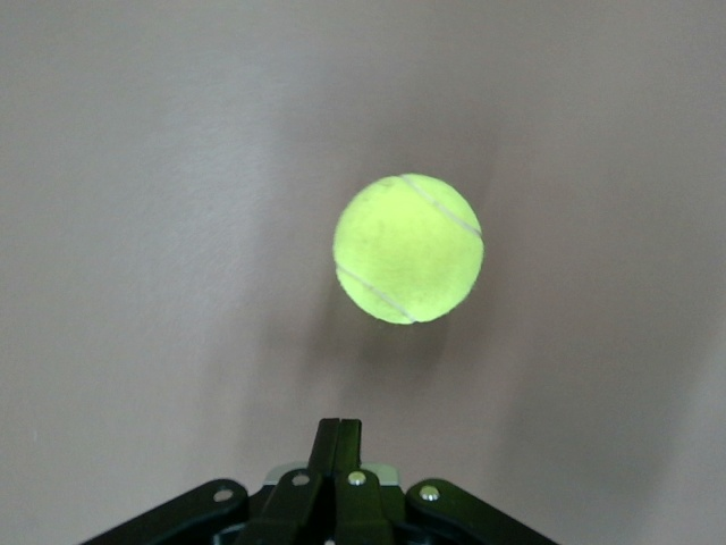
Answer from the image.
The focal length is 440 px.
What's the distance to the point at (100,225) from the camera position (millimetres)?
approx. 208 mm
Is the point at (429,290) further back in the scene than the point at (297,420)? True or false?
false
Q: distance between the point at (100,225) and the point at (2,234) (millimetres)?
approx. 43 mm
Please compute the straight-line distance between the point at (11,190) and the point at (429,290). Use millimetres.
approx. 195 mm
